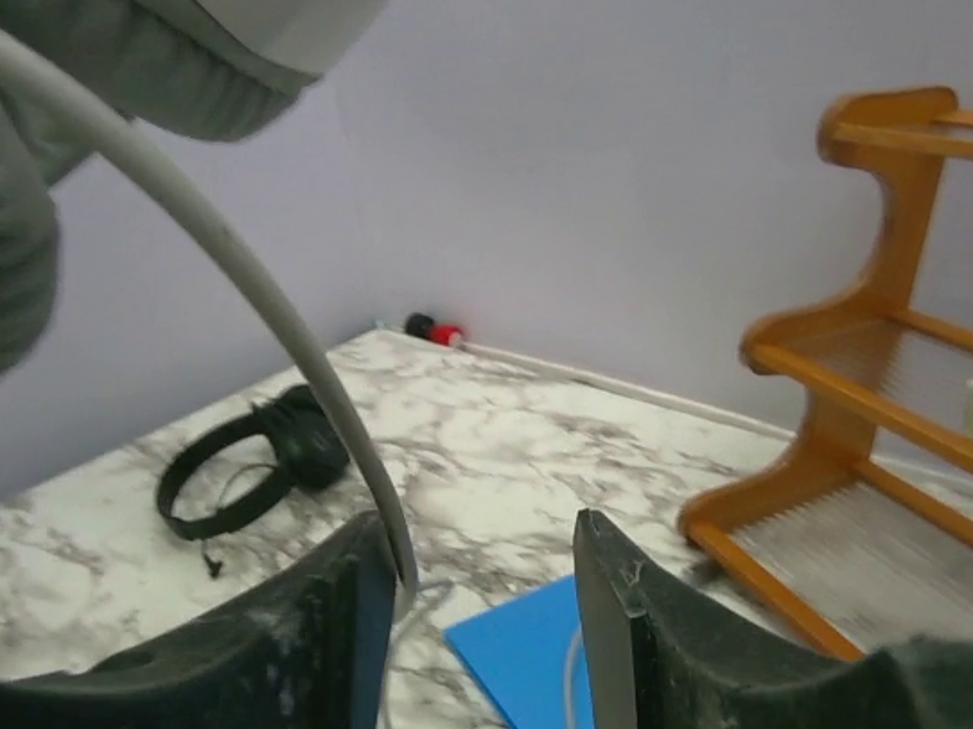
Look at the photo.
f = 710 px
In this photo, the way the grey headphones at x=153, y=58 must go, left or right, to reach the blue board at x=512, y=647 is right.
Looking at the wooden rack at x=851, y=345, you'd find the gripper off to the left in this shot.
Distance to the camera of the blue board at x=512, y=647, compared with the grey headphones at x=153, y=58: farther.
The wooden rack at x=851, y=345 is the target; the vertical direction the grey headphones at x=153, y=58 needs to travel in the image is down.
